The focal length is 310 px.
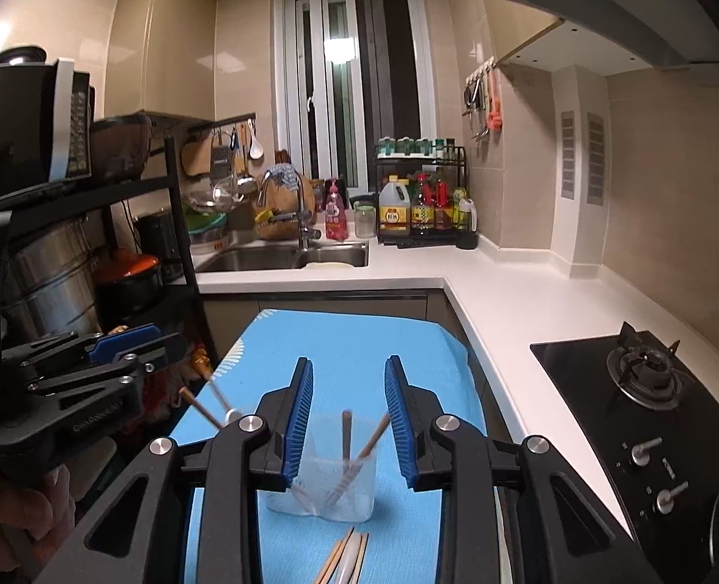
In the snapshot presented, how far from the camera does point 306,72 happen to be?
123.5 centimetres

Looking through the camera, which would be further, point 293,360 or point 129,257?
point 129,257

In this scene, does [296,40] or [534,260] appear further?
[296,40]

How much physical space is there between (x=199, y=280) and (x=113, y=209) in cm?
45.8

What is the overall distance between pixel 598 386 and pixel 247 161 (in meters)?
1.54

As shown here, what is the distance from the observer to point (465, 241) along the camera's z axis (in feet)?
3.82

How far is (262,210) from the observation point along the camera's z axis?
1.24 metres

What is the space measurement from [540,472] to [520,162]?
1.04 meters

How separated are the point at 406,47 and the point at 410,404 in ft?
5.36

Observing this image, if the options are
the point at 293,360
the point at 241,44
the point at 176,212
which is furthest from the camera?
the point at 241,44

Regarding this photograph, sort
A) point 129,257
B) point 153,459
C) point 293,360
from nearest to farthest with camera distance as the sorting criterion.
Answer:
point 153,459, point 293,360, point 129,257

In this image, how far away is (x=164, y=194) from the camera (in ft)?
3.72

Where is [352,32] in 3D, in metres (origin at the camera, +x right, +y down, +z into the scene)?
(-0.019, -1.312, 1.118)

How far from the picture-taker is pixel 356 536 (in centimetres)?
27.4

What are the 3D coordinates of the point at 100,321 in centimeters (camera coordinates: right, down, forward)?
(-65.7, 7.5, 56.1)

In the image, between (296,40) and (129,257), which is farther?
(296,40)

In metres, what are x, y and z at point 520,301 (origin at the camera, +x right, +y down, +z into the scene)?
(0.420, 0.023, 0.716)

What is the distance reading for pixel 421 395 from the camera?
0.10 meters

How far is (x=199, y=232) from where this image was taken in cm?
121.1

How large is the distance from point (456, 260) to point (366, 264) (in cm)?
32.2

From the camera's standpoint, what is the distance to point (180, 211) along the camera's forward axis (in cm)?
80.5

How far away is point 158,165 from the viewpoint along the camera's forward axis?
1.07 m

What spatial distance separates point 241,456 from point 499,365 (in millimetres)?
518
